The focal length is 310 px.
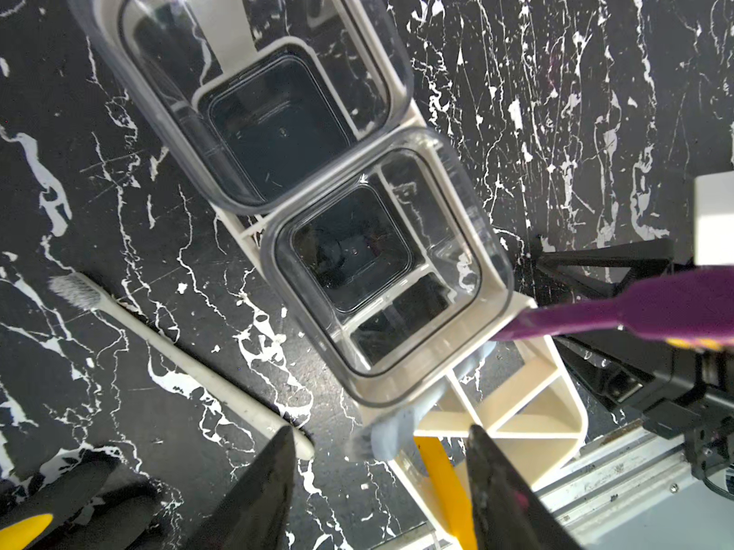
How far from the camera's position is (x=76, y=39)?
17.0cm

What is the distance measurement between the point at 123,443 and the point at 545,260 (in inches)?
12.57

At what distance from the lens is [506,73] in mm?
216

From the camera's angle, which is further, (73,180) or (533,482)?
(73,180)

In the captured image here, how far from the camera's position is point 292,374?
0.220 metres

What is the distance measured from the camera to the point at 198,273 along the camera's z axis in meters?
0.199

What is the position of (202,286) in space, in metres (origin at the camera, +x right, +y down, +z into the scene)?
(-0.103, 0.006, 0.200)

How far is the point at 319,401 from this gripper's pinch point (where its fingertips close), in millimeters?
141

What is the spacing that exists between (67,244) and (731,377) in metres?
0.368

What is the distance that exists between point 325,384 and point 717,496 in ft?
1.493

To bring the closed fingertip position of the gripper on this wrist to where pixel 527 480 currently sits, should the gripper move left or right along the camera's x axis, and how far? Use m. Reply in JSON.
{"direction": "right", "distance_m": 0.066}

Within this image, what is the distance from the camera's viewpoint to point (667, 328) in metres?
0.064

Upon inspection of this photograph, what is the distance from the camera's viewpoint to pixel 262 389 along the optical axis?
218 mm

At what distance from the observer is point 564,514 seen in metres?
0.291

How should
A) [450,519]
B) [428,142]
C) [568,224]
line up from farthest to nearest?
1. [568,224]
2. [450,519]
3. [428,142]

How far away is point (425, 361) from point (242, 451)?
6.73 inches

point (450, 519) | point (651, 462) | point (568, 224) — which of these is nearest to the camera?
point (450, 519)

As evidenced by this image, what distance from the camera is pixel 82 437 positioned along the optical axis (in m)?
0.201

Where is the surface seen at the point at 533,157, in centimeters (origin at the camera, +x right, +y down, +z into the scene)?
(13.0, -8.5, 23.0)

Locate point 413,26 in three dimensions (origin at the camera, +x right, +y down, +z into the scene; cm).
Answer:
(3.2, -15.5, 20.0)

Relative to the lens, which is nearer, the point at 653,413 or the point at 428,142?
the point at 428,142

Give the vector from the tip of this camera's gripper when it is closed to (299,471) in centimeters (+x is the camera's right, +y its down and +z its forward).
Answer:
(-2.3, 0.0, -1.2)

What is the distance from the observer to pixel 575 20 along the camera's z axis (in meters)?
0.220

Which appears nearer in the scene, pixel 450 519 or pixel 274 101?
pixel 450 519

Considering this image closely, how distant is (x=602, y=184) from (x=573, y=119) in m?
0.057

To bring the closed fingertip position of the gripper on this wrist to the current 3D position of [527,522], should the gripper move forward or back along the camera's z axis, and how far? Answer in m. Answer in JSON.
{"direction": "back", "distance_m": 0.036}

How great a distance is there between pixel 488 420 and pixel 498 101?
20.3 centimetres
